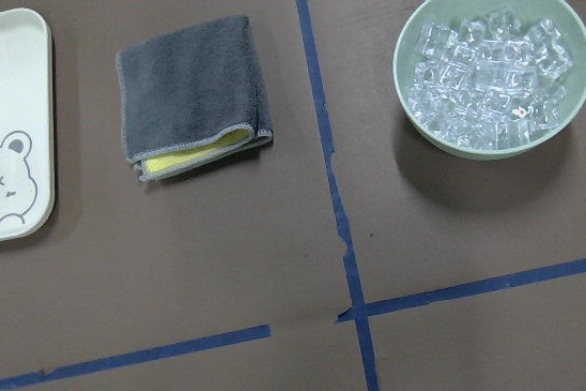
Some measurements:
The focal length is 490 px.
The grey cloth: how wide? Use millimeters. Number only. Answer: 125
